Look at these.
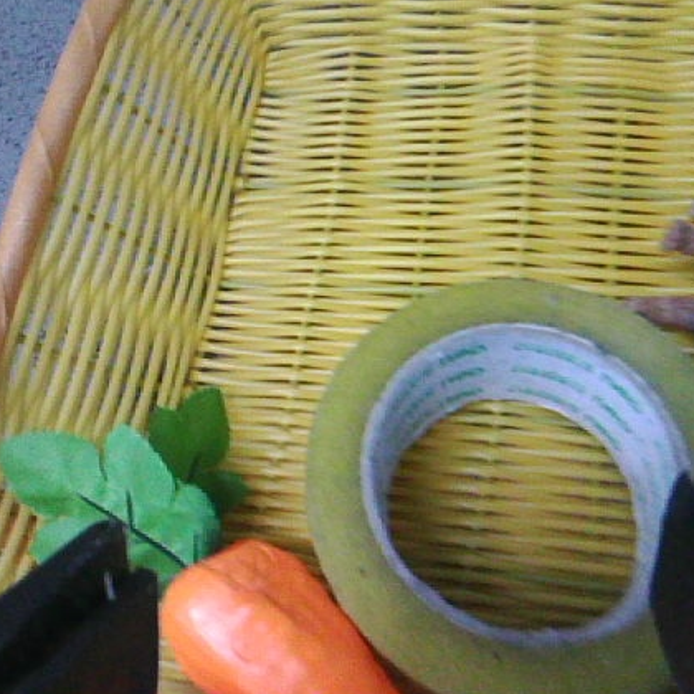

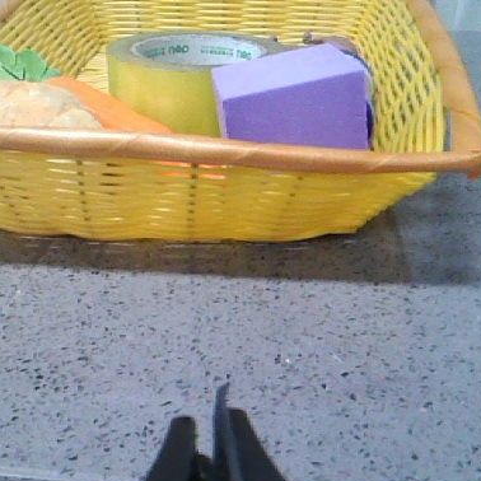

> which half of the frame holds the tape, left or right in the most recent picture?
Left.
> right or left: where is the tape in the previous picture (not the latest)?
Right.
